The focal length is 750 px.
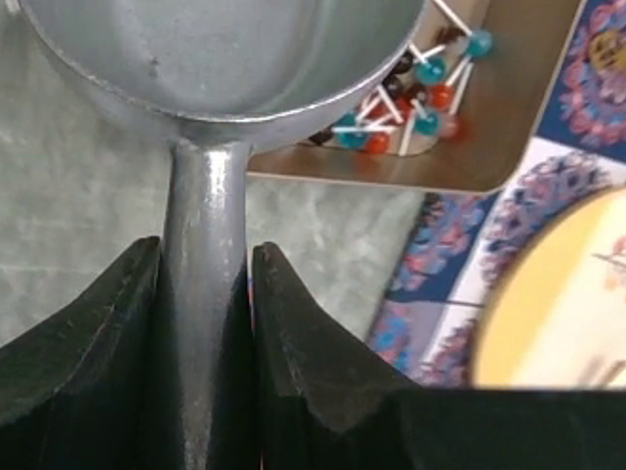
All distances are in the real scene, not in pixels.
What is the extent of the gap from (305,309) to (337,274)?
32.6 centimetres

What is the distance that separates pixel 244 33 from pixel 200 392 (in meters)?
0.074

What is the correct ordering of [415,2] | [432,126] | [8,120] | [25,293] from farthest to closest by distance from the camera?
[432,126] > [25,293] > [8,120] > [415,2]

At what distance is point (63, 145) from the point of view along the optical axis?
31.2cm

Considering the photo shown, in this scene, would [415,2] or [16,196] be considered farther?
[16,196]

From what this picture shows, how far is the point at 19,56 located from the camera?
0.286 metres

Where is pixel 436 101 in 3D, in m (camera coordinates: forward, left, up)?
(0.395, -0.064, 0.070)

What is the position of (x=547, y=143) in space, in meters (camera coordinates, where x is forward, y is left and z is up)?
(0.470, -0.142, 0.056)

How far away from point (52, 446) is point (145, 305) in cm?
5.5

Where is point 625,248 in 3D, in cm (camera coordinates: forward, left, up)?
(54.9, -21.6, -0.8)

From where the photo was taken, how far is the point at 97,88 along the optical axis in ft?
0.405

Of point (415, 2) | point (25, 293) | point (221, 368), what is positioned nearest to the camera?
point (221, 368)

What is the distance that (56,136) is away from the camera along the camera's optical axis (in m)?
0.309

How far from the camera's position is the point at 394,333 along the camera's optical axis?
470 mm

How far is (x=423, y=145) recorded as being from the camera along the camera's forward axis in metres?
0.408

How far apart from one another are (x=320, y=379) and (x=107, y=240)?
0.279 meters

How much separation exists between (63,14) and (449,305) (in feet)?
1.289

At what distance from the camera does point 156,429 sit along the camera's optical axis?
0.370 feet

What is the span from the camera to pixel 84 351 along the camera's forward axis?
89 mm

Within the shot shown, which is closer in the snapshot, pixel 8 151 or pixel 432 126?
pixel 8 151

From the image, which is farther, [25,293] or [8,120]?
[25,293]

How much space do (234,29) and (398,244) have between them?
1.003ft

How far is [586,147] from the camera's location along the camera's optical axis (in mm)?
492
